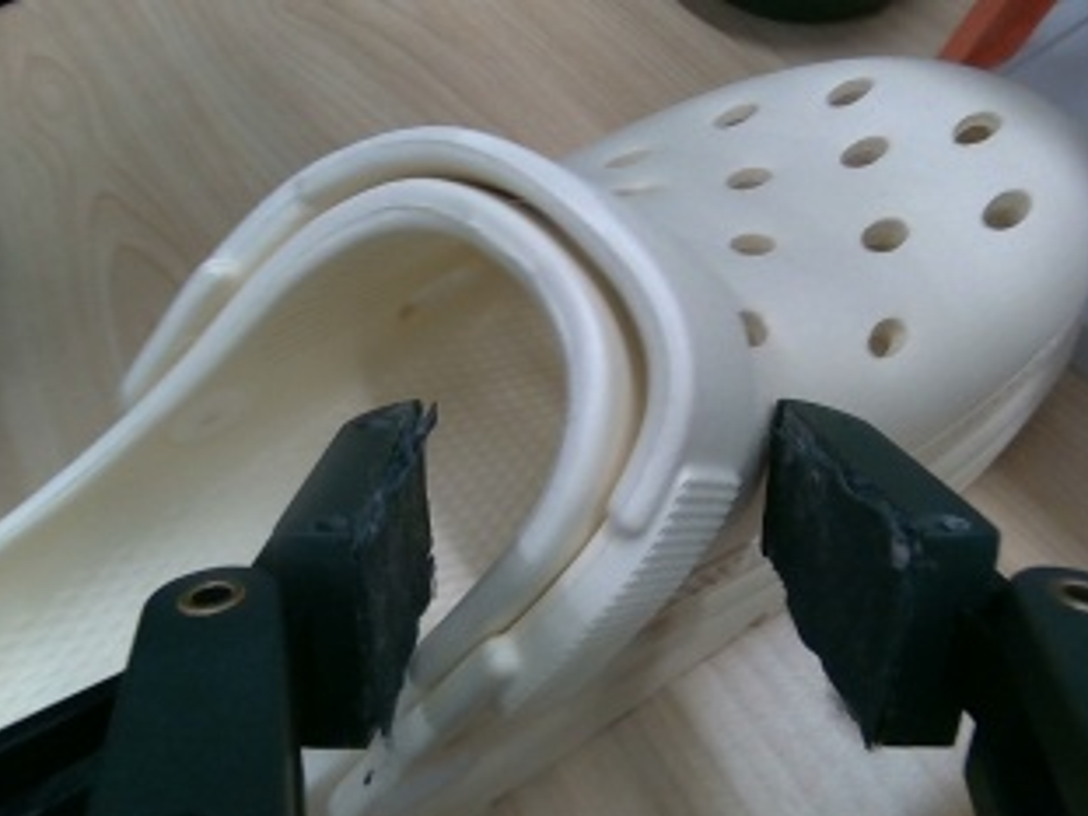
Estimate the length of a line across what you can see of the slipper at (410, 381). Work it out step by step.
Physical span ≈ 11.2 cm
Edges: (281, 190), (627, 704)
Span in the image = √((627 - 281)² + (704 - 190)²) = 620 px
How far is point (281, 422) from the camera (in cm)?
16.0
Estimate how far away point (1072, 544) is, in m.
0.161
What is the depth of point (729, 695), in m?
0.154
